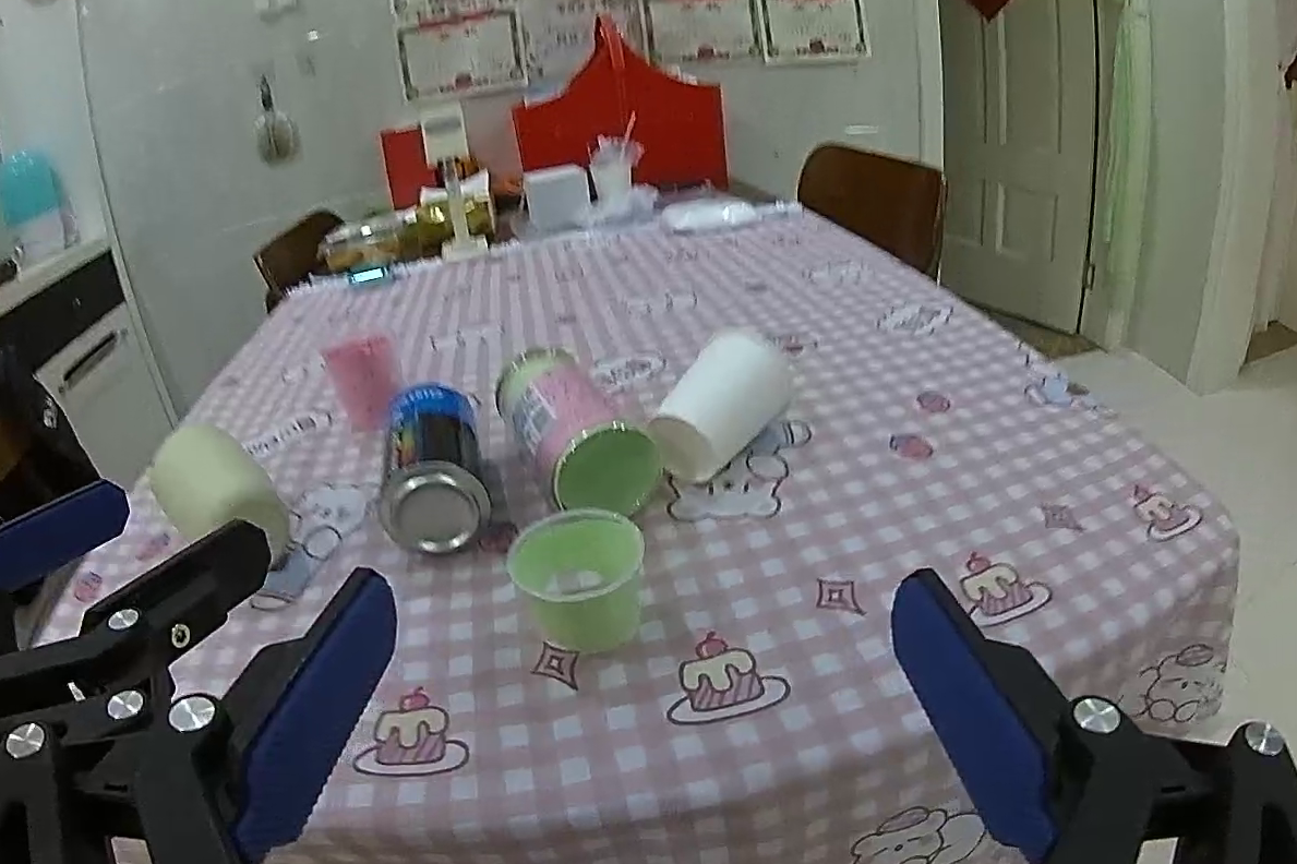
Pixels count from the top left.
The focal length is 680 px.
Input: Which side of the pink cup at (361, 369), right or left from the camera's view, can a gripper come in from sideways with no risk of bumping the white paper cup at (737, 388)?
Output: left
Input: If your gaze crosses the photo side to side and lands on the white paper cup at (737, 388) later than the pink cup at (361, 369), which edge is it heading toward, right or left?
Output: right
